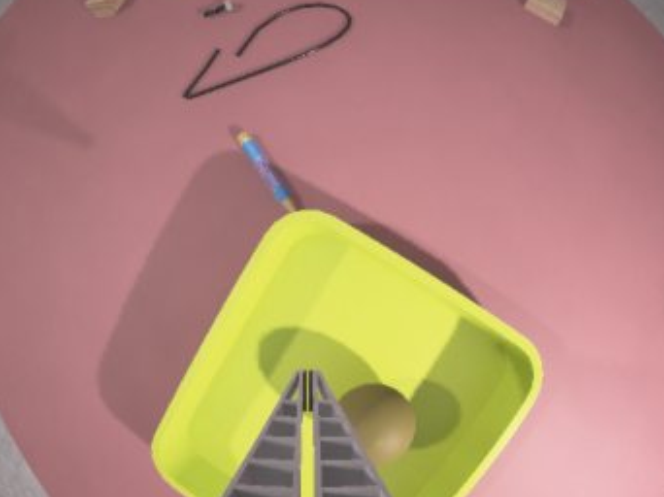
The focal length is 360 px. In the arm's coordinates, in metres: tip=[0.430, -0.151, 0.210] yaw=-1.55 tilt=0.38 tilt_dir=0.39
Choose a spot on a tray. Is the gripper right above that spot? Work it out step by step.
Tray: pixel (352, 346)
Spot straight below the gripper: (333, 334)
Offset right in the picture ≈ 0.014 m
Offset up in the picture ≈ -0.008 m
Picture right, in the arm's axes = (cos(yaw), sin(yaw)) = (cos(-1.55), sin(-1.55)) = (0.021, -1.000)
Picture up, in the arm's axes = (-sin(yaw), cos(yaw)) = (1.000, 0.021)
Move = offset right · picture right + offset up · picture up = 0.014 · (0.021, -1.000) + (-0.008) · (1.000, 0.021) = (-0.008, -0.014) m
Goal = tip + move = (0.430, -0.151) + (-0.008, -0.014) = (0.422, -0.165) m
Length of the move = √((-0.008)² + (-0.014)²) = 0.016 m
Lined up (within 0.02 m)? 0.016 < 0.02, so yes
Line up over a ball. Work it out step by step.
Ball: pixel (379, 420)
Spot straight below the gripper: (333, 334)
Offset right in the picture ≈ 0.032 m
Offset up in the picture ≈ -0.044 m
Picture right, in the arm's axes = (cos(yaw), sin(yaw)) = (cos(-1.55), sin(-1.55)) = (0.021, -1.000)
Picture up, in the arm's axes = (-sin(yaw), cos(yaw)) = (1.000, 0.021)
Move = offset right · picture right + offset up · picture up = 0.032 · (0.021, -1.000) + (-0.044) · (1.000, 0.021) = (-0.043, -0.033) m
Goal = tip + move = (0.430, -0.151) + (-0.043, -0.033) = (0.387, -0.184) m
Length of the move = √((-0.043)² + (-0.033)²) = 0.054 m
Already lined up (within 0.02 m)? 0.054 ≥ 0.02, so no
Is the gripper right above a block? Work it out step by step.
Block: pixel (546, 4)
Spot straight below the gripper: (333, 334)
Offset right in the picture ≈ 0.213 m
Offset up in the picture ≈ 0.302 m
Picture right, in the arm's axes = (cos(yaw), sin(yaw)) = (cos(-1.55), sin(-1.55)) = (0.021, -1.000)
Picture up, in the arm's axes = (-sin(yaw), cos(yaw)) = (1.000, 0.021)
Move = offset right · picture right + offset up · picture up = 0.213 · (0.021, -1.000) + 0.302 · (1.000, 0.021) = (0.306, -0.207) m
Goal = tip + move = (0.430, -0.151) + (0.306, -0.207) = (0.736, -0.358) m
Length of the move = √(0.306² + (-0.207)²) = 0.369 m
Lined up (within 0.02 m)? 0.369 ≥ 0.02, so no
